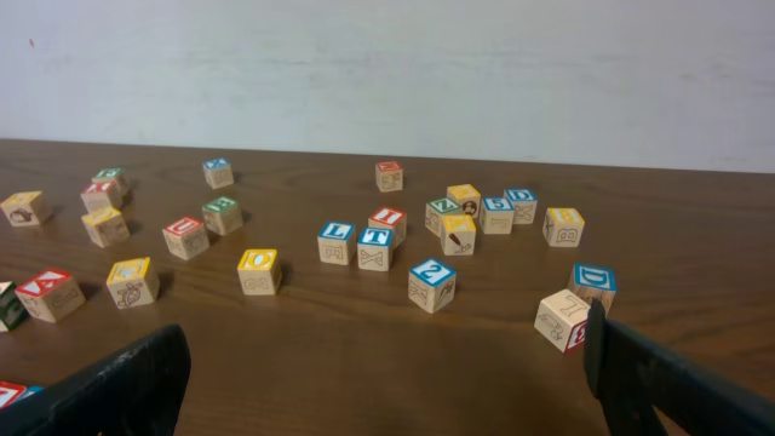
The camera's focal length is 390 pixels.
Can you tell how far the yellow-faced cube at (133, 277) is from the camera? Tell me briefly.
Somewhere near 13.1 in.
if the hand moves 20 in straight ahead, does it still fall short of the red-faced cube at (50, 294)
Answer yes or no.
no
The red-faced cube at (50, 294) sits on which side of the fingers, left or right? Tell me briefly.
Left!
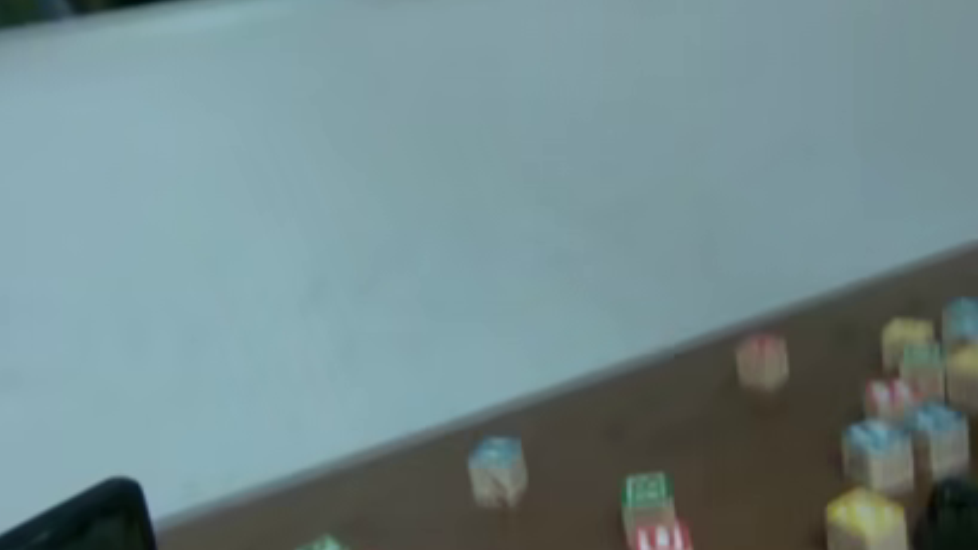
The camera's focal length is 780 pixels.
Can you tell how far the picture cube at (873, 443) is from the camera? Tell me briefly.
Somewhere near 18.4 in.
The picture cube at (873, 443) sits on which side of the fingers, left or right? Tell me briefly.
Right!
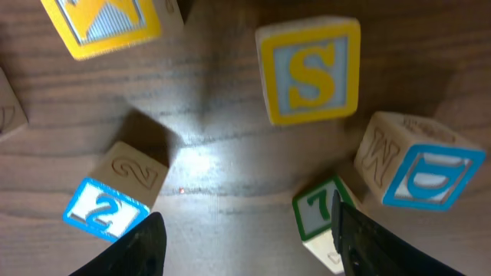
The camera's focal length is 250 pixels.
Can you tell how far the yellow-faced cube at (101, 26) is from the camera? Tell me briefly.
Somewhere near 2.9 in.
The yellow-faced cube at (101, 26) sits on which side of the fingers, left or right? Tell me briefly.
Left!
